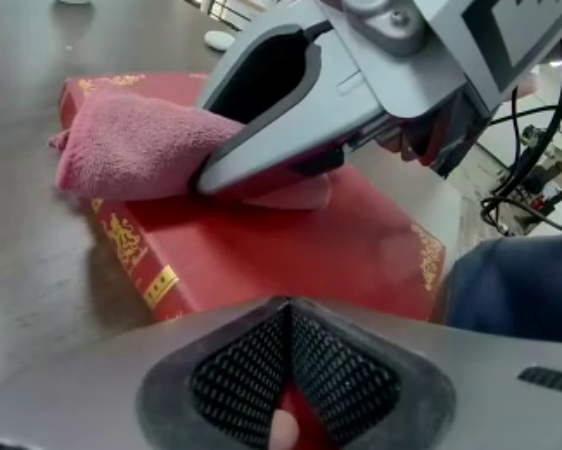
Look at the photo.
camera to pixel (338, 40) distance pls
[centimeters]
Roughly 10.0 centimeters from the viewpoint.
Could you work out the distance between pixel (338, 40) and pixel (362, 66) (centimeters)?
Somewhere around 2.1 centimeters.
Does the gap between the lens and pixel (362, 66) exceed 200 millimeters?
nope
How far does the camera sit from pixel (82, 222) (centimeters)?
Close to 14.2 centimeters.
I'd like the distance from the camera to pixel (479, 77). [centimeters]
Looks like 7.8 centimeters.
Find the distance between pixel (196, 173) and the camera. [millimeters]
Roughly 131 millimeters from the viewpoint.
